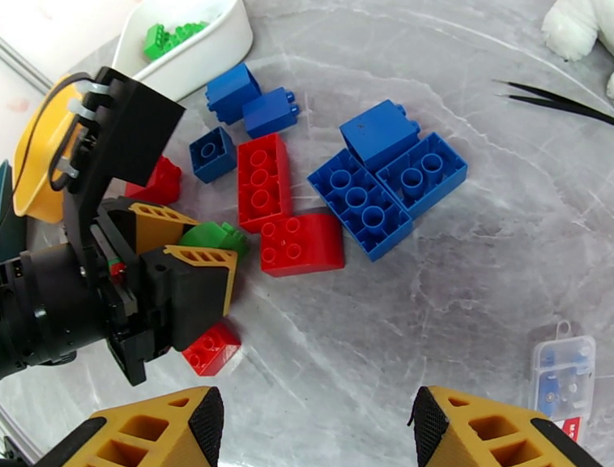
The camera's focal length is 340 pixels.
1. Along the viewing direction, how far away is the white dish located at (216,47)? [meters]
It's 0.273 m away.
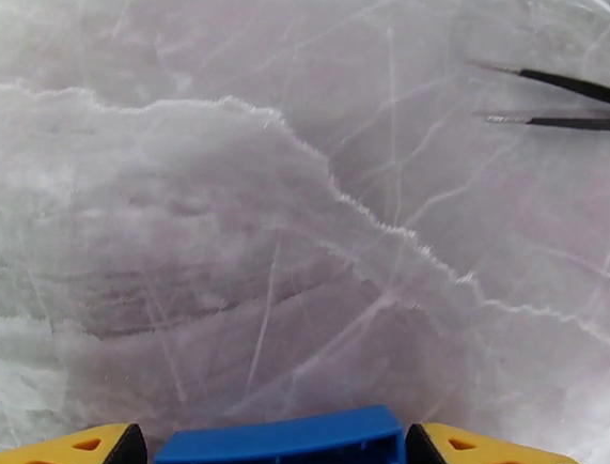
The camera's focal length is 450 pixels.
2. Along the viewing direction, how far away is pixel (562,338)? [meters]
It's 0.102 m away.
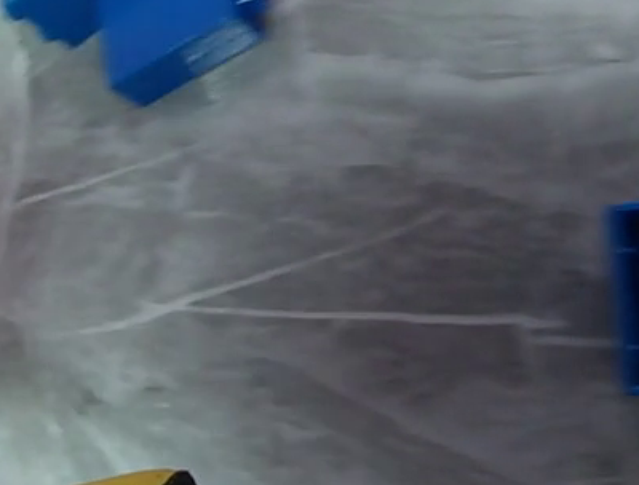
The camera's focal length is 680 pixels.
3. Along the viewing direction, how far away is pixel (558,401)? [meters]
It's 0.123 m away.
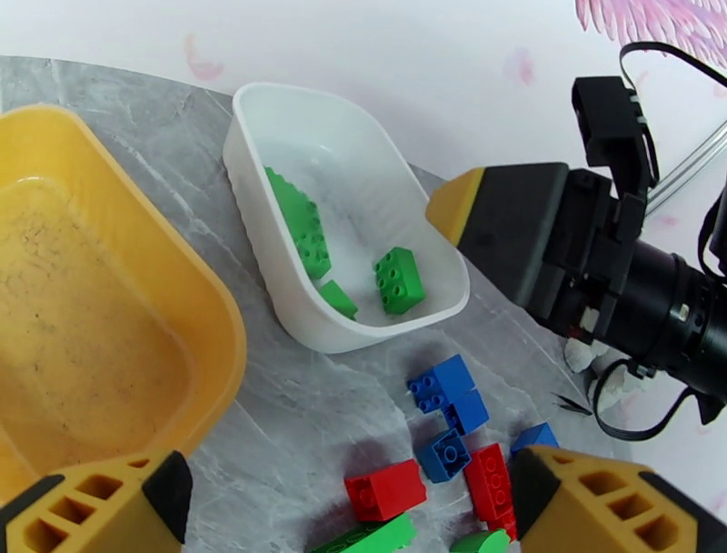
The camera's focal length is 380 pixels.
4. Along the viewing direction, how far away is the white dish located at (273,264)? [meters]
It's 0.248 m away.
